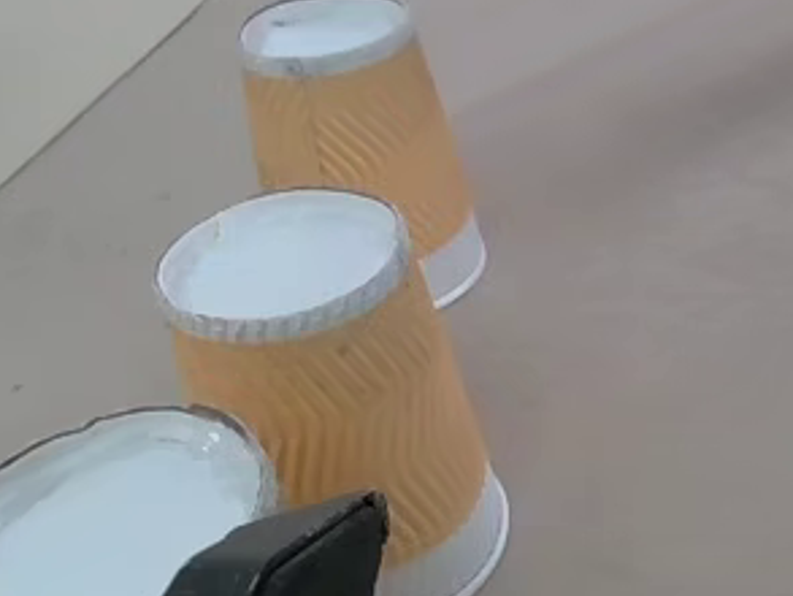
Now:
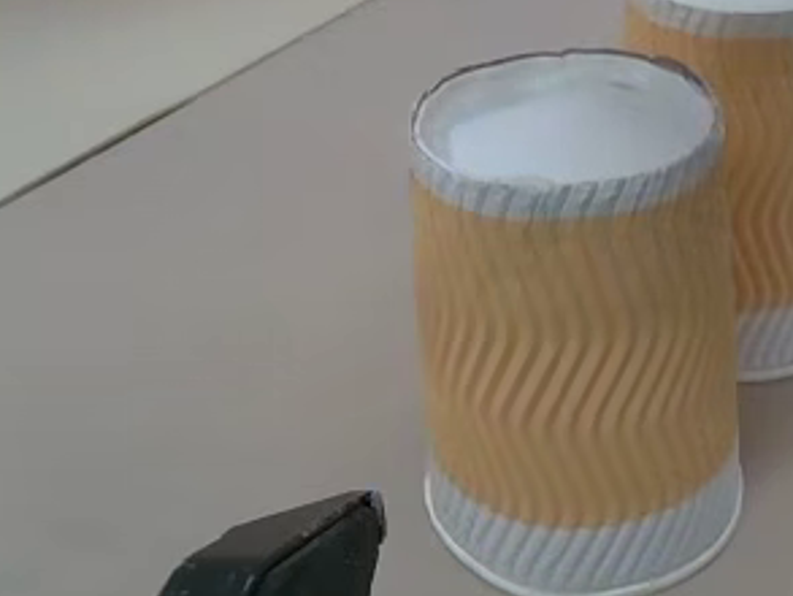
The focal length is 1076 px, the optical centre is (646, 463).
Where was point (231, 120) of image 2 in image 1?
out of view
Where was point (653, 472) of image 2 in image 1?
out of view
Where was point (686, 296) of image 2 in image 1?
out of view
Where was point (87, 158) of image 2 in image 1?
out of view
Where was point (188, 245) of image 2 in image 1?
out of view
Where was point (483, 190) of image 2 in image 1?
out of view
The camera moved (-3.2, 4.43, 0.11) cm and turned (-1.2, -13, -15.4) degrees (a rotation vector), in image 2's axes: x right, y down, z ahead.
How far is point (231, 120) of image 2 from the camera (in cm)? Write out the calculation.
In image 1: out of view, so can't triangulate
Depth by eye ≈ 35.6 cm
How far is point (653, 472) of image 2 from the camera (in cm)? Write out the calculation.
In image 1: out of view, so can't triangulate
Depth by eye ≈ 19.7 cm
